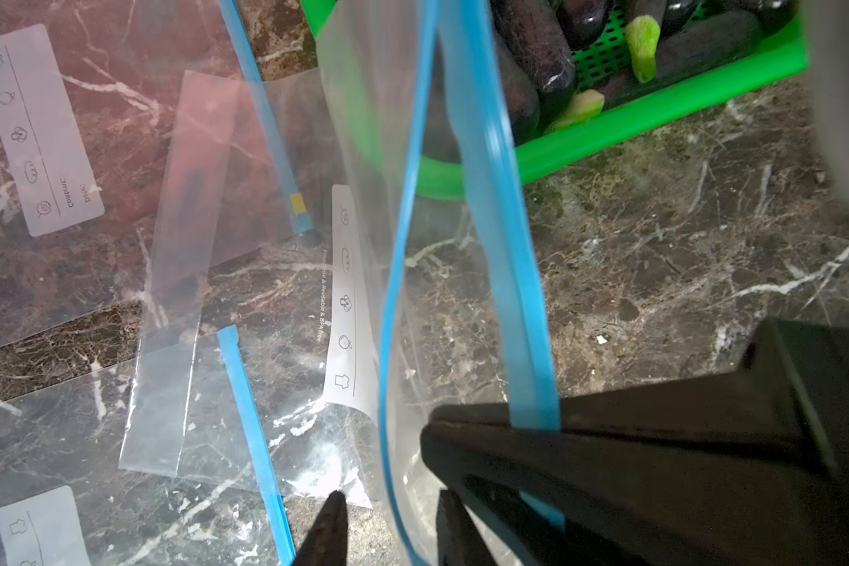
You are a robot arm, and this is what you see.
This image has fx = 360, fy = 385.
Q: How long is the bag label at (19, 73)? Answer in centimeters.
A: 14cm
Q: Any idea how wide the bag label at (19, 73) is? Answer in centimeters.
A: 5cm
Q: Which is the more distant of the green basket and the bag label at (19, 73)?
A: the bag label
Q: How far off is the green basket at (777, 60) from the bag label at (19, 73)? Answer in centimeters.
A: 48cm
